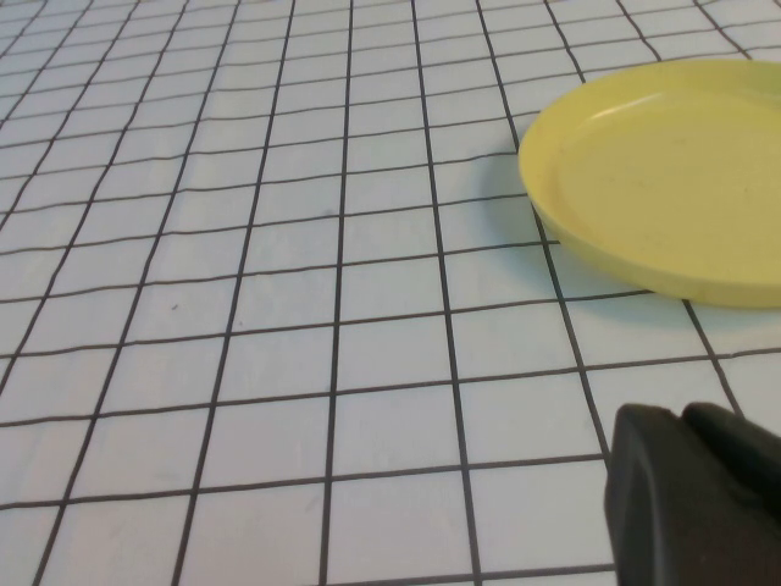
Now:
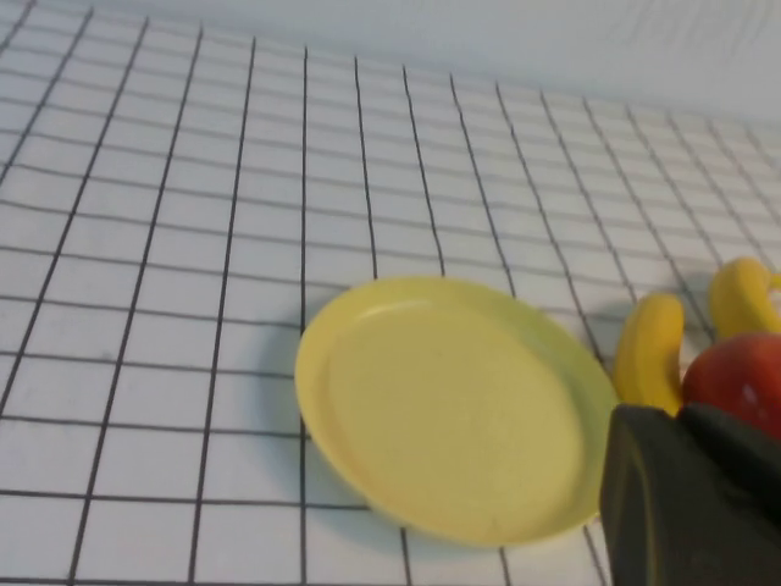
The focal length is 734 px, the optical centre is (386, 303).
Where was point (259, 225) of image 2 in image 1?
[450, 81]
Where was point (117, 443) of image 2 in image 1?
[355, 278]
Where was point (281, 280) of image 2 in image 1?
[485, 119]
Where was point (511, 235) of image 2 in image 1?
[738, 23]
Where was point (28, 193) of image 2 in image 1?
[230, 107]
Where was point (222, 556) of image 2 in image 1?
[484, 351]
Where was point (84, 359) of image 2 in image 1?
[308, 219]
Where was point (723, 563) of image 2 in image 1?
on the gripper
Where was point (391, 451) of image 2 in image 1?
[650, 234]
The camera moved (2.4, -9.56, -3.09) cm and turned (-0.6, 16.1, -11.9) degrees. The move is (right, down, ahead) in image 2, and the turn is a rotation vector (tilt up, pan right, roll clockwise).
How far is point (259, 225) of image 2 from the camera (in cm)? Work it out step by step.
In image 1: (450, 81)
Lens distortion: small
Without the rotation = (450, 81) rotated by (0.6, -16.1, 11.9) degrees = (289, 68)
Parallax in y = 68 − 225 = -157 px
Pixels from centre = 68 − 303 = -235 px
Depth = (focal length × move down − pixels from centre × move ahead) / parallax = (734 × (-9.56) − (-235) × (-3.09)) / (-157) = (-7017.04 − 726.15) / (-157) = -7743.19 / (-157) = 49.3 cm
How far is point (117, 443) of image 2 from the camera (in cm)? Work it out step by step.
In image 1: (355, 278)
Lens distortion: small
Without the rotation = (355, 278) rotated by (0.6, -16.1, 11.9) degrees = (149, 240)
Parallax in y = 240 − 443 = -203 px
Pixels from centre = 240 − 303 = -63 px
Depth = (focal length × move down − pixels from centre × move ahead) / parallax = (734 × (-9.56) − (-63) × (-3.09)) / (-203) = (-7017.04 − 194.67) / (-203) = -7211.71 / (-203) = 35.5 cm
